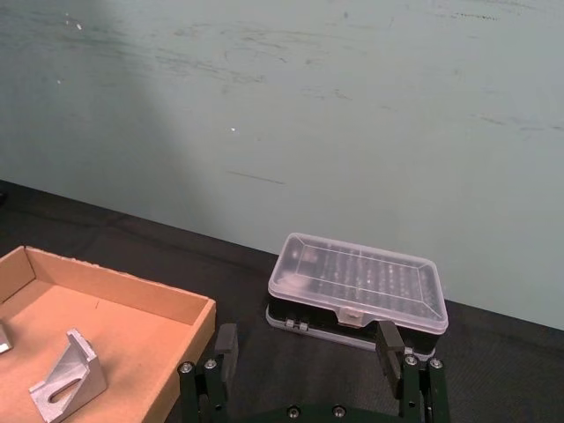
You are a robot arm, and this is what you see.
Does a 0.069 metres opening suffice to grasp the box located at [331, 286] across its width? Return JSON.
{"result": false}
What size is the box located at [331, 286] along its longest edge in meters? Return JSON.
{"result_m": 0.154}
